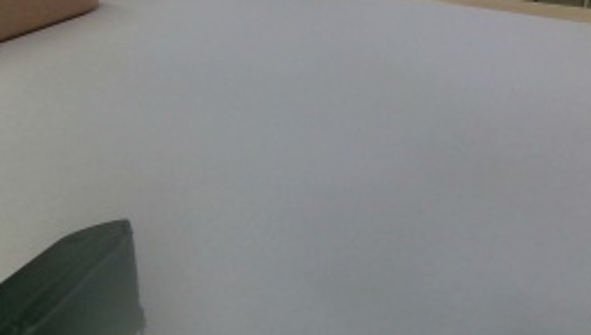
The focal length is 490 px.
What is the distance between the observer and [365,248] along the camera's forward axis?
0.189 meters

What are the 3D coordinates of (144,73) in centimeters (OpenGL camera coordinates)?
(-10.3, 6.4, -34.7)

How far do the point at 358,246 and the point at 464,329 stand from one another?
0.171 feet

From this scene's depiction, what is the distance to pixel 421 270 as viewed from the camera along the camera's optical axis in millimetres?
176

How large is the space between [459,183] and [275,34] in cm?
22.1

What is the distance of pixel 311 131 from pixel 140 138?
0.094 m

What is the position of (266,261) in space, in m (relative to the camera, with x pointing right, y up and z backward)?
(-0.011, -0.037, -0.188)

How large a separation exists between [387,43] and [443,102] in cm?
9.2

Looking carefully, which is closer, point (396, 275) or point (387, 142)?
point (396, 275)

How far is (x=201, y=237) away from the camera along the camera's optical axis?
203 millimetres

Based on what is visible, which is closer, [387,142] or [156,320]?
[156,320]

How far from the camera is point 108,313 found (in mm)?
78

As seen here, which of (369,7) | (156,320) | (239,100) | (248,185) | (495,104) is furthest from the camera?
(369,7)

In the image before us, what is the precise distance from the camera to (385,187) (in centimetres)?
21.8

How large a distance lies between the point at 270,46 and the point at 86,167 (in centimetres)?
16.8

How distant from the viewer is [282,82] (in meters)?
0.317

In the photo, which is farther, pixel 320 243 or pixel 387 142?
pixel 387 142

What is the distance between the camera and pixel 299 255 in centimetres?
18.9

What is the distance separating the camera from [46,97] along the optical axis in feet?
1.078

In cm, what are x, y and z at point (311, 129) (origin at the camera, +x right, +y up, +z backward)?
(0.9, 2.0, -26.5)

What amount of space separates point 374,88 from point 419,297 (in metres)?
0.161

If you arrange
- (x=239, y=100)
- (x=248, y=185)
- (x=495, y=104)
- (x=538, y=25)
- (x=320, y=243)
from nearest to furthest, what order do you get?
(x=320, y=243)
(x=248, y=185)
(x=495, y=104)
(x=239, y=100)
(x=538, y=25)

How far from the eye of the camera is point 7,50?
1.337 feet
